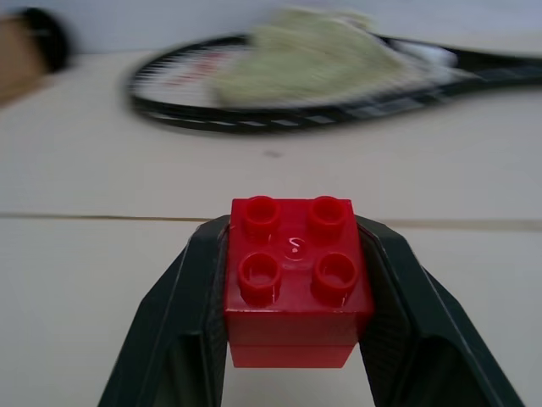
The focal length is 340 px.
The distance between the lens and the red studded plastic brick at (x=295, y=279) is 7.1 centimeters.
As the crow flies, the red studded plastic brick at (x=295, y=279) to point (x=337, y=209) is 2.0 centimeters.
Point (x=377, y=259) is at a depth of 6.9 centimeters.
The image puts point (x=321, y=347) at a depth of 7.9 centimeters.
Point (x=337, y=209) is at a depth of 8.0 centimeters.
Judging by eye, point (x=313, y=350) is 8.1 centimeters from the camera.
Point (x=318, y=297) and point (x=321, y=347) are 1.9 centimeters apart.
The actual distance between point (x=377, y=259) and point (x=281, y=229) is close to 2.3 centimeters.
